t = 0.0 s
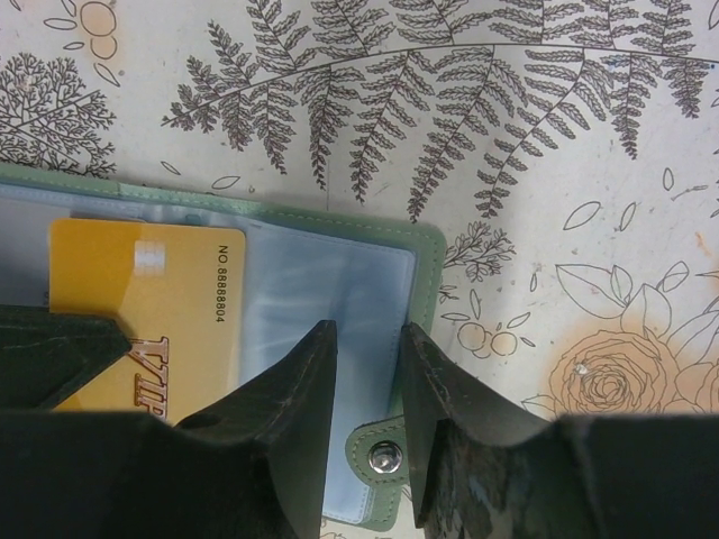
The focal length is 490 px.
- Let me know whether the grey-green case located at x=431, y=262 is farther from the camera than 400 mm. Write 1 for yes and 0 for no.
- 0
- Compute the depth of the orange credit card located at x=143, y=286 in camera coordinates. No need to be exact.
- 148 mm.
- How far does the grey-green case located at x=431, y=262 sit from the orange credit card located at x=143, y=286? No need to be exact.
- 88 mm.
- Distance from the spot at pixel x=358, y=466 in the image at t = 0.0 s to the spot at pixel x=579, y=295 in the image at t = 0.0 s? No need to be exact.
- 92 mm.
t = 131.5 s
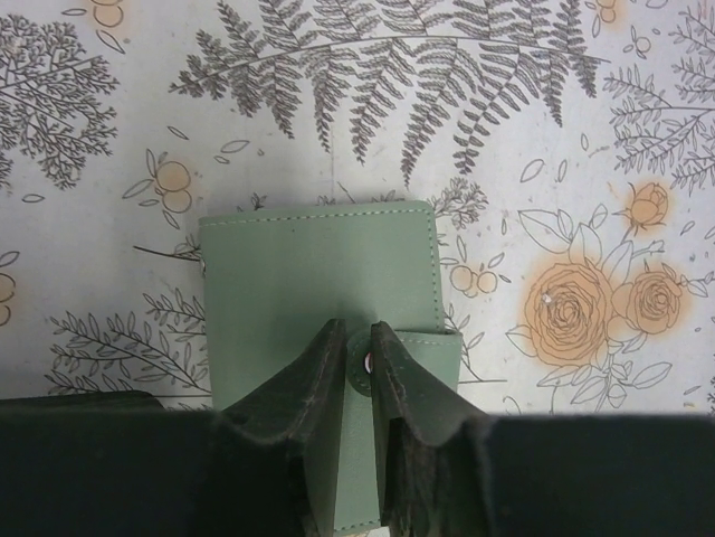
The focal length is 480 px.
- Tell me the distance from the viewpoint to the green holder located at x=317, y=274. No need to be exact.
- 156 mm.
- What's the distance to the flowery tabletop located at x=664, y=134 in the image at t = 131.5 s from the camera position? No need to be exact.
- 197 mm.
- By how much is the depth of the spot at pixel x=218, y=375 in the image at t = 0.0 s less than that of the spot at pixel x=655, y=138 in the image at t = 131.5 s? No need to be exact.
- 38 mm.
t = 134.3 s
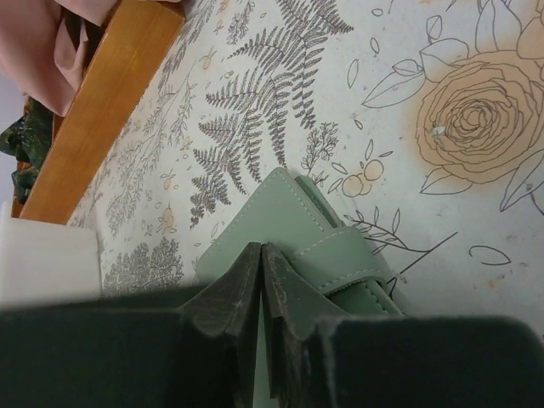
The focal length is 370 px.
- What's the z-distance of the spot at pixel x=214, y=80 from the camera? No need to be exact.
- 240 mm.
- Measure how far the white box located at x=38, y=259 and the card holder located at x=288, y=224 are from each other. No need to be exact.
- 244 mm.
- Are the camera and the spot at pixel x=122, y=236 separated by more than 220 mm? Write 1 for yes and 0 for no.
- 1
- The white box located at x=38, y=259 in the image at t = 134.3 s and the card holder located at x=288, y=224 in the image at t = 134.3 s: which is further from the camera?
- The white box.
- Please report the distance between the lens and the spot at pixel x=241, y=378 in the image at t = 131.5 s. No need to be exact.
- 154 mm.
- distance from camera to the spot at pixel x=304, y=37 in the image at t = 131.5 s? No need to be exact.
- 163 mm.
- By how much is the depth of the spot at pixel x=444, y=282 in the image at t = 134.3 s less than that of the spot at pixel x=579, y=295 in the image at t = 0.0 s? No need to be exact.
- 35 mm.
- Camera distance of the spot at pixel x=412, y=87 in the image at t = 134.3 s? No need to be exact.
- 135 mm.
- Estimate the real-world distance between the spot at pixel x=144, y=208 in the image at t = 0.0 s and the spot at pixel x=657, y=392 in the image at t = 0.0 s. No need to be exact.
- 175 mm.
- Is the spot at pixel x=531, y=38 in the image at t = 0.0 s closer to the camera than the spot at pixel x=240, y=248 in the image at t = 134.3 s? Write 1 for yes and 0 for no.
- 1
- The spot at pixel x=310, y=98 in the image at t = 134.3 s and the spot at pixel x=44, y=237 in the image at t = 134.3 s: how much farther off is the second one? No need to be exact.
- 134 mm.
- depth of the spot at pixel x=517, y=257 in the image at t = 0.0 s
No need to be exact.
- 149 mm.
